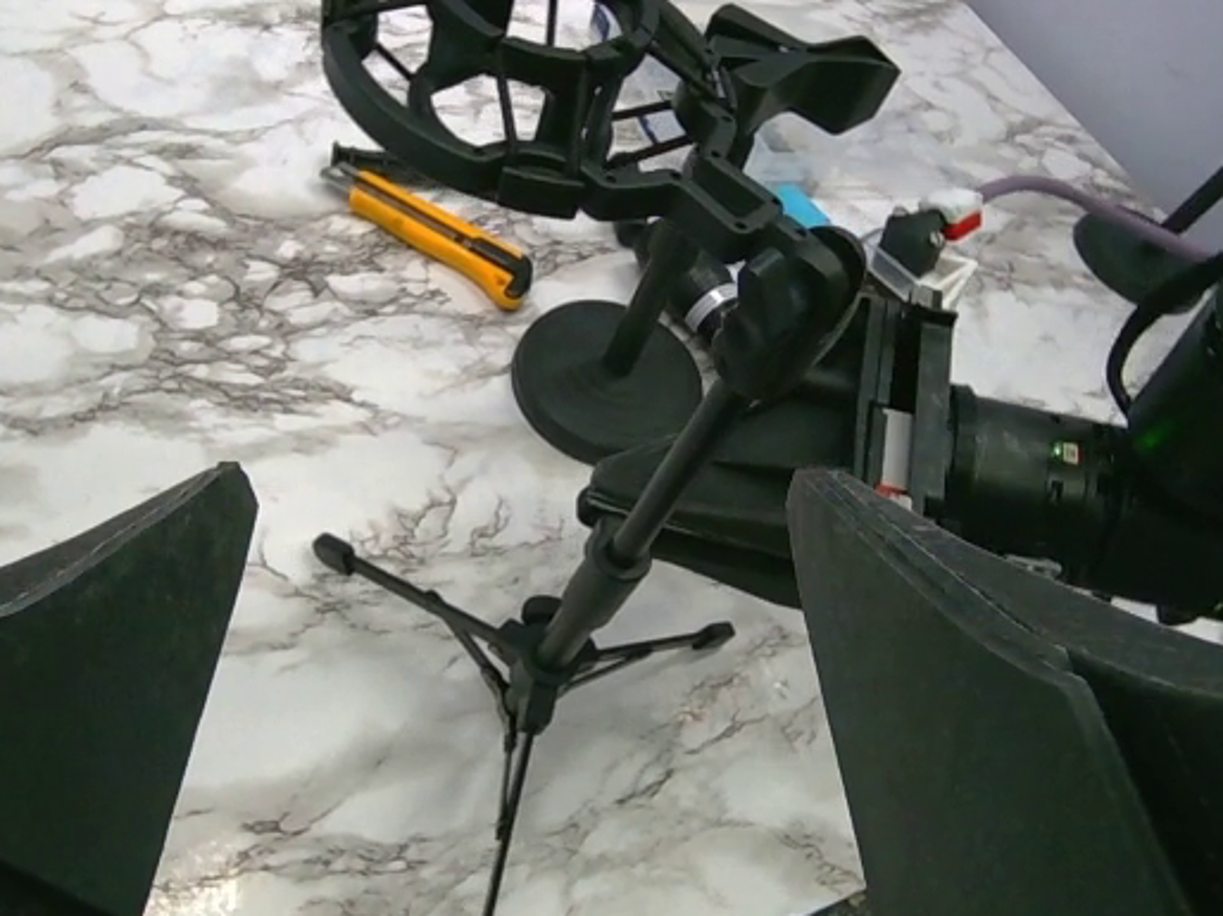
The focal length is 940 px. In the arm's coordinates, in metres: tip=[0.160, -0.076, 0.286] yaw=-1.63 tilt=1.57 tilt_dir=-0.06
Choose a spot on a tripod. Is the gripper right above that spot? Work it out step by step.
Tripod: at (800, 284)
Going straight down, the gripper lands at: (369, 871)
Gap right in the image ≈ 0.047 m
Gap up in the image ≈ 0.043 m
Image right, in the arm's axes = (cos(yaw), sin(yaw)) = (cos(-1.63), sin(-1.63)) = (-0.059, -0.998)
Image up, in the arm's axes = (-sin(yaw), cos(yaw)) = (0.998, -0.059)
Move = gap right × image right + gap up × image up = 0.047 × (-0.059, -0.998) + 0.043 × (0.998, -0.059) = (0.040, -0.049) m
New position = tip + move = (0.160, -0.076) + (0.040, -0.049) = (0.200, -0.125) m
Distance to move = √(0.040² + (-0.049)²) = 0.063 m
Lined up (within 0.02 m)? 0.063 ≥ 0.02, so no
